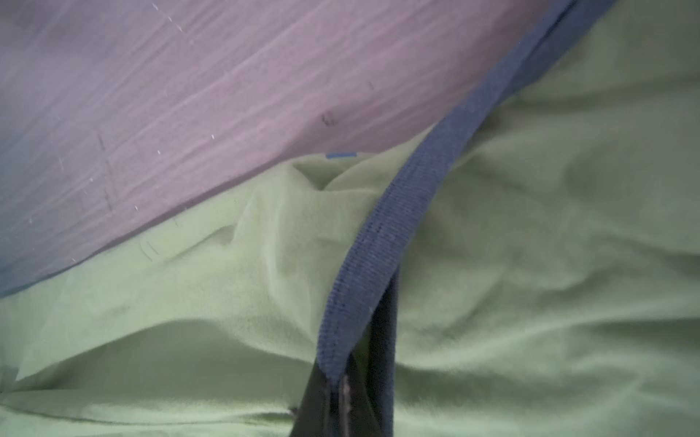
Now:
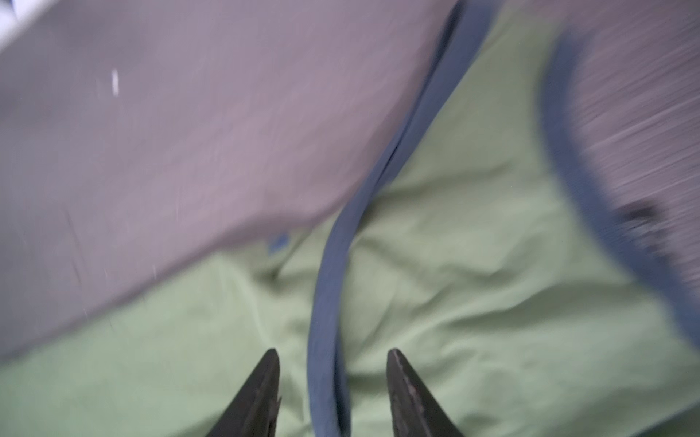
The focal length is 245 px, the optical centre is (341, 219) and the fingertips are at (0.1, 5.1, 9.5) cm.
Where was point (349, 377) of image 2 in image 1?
[411, 369]
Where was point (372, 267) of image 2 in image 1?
[481, 219]
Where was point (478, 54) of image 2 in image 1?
out of view
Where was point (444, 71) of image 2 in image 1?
out of view
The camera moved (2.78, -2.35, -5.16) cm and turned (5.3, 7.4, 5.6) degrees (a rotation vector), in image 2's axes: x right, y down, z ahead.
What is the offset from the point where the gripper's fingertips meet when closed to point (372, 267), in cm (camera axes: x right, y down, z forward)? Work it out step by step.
In image 1: (481, 219)
Lens distortion: small
With the camera's turn undone = (481, 219) rotated by (-5.3, -7.4, -5.6) degrees = (442, 230)
Disparity in x = 442 - 372 = 70 px
Pixels from centre = 442 - 341 = 101 px
Depth = (focal length * move right - pixels from centre * move ahead) / disparity = (245 * 2.78 - 101 * (-5.16)) / 70 = (681.1 - (-521.16)) / 70 = 1202.26 / 70 = 17.2 cm
Right of the camera ~ 2.1 cm
Down from the camera ~ 3.1 cm
Offset = (right, down, depth) - fingertips = (2.1, 3.1, 17.2) - (0.1, 5.1, 9.5) = (2.0, -2.0, 7.7) cm
If I closed now, would that point be between the fingertips? no
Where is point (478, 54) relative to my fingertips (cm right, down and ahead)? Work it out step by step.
In image 1: out of view, so can't triangulate
Depth by eye ~ 16.3 cm
Right of the camera ~ 9.2 cm
Down from the camera ~ -10.3 cm
Offset = (right, down, depth) - fingertips = (9.2, -10.3, 16.3) - (0.1, 5.1, 9.5) = (9.1, -15.4, 6.8) cm
If I closed now, would that point be between the fingertips? no
